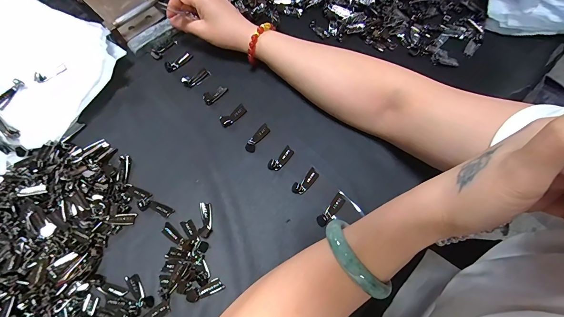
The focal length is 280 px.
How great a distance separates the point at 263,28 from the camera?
0.36 meters

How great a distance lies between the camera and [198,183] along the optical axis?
33.1cm

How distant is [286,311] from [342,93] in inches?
9.20

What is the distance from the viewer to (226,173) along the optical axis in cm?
33.2

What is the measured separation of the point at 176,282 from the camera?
288 mm

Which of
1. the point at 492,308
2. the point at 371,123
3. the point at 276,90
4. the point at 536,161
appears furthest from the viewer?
the point at 276,90

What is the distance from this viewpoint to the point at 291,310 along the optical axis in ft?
0.63

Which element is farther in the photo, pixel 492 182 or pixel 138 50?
pixel 138 50

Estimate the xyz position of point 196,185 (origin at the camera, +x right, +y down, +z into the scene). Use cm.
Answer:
(-10.1, 3.3, 33.1)

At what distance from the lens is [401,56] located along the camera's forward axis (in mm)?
397

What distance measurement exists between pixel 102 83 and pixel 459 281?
1.490 feet

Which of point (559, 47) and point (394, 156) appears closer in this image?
point (394, 156)

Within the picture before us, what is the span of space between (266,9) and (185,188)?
29.9cm

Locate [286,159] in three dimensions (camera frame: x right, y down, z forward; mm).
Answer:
(5, 1, 343)

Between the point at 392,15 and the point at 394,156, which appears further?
the point at 392,15

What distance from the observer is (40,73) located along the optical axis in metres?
0.35

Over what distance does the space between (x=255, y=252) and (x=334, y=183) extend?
119mm

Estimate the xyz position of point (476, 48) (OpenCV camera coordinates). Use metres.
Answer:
(0.265, -0.151, 0.380)

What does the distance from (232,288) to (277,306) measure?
0.355 ft

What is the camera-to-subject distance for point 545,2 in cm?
36.5

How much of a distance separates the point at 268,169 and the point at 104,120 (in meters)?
0.23

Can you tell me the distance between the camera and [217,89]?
37.9 centimetres

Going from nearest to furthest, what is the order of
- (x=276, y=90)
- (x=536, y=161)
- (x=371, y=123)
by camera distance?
1. (x=536, y=161)
2. (x=371, y=123)
3. (x=276, y=90)
